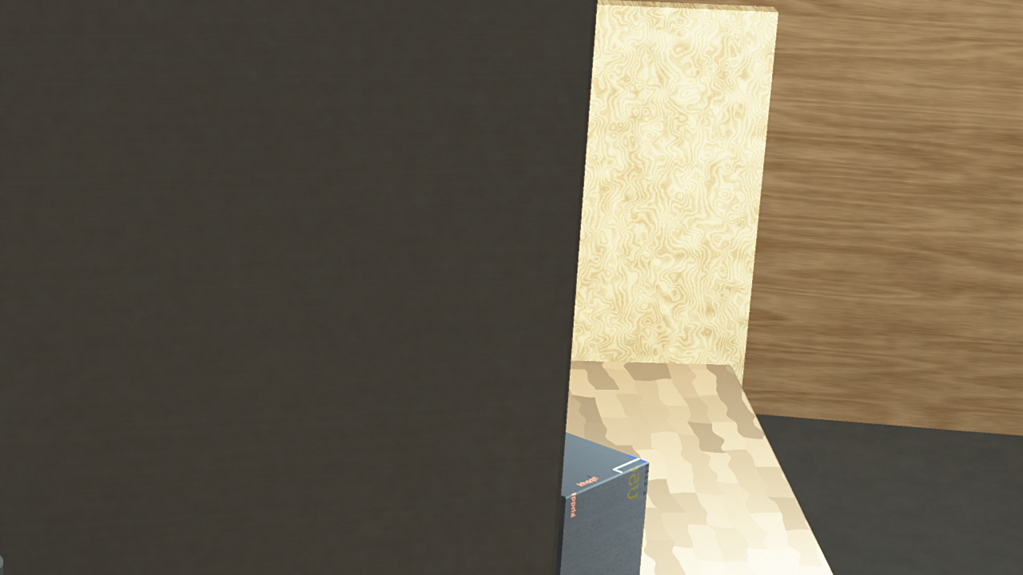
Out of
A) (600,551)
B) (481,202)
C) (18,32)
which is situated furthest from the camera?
(600,551)

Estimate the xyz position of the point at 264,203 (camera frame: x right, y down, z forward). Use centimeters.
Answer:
(-10.6, -3.6, 109.5)

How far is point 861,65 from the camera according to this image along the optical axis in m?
4.218

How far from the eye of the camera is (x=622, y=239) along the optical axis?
212.2 centimetres

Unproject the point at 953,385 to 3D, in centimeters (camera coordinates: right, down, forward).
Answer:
(75.8, 16.8, 438.3)

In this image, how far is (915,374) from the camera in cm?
438.1

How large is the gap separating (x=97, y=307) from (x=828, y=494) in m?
3.108

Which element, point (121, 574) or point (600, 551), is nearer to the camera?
point (121, 574)

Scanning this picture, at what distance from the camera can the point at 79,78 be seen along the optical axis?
1053 millimetres

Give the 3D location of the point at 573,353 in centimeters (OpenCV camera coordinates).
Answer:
(5.2, 5.5, 215.0)

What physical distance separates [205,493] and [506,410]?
141 mm

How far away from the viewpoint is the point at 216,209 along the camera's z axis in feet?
3.575

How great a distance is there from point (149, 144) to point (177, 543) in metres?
0.185

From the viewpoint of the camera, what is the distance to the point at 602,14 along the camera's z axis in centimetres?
205.8

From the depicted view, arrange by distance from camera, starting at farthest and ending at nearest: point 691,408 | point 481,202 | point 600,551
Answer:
point 691,408, point 600,551, point 481,202

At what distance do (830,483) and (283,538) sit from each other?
10.063 feet

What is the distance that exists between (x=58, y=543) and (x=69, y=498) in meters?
0.021

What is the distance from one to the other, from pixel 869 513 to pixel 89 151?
10.146 ft

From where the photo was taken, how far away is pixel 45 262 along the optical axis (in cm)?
107.4

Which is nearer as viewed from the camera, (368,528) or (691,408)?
(368,528)

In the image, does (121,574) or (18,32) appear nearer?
(18,32)

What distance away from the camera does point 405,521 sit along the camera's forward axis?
1165 mm

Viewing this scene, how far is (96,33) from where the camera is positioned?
3.442ft
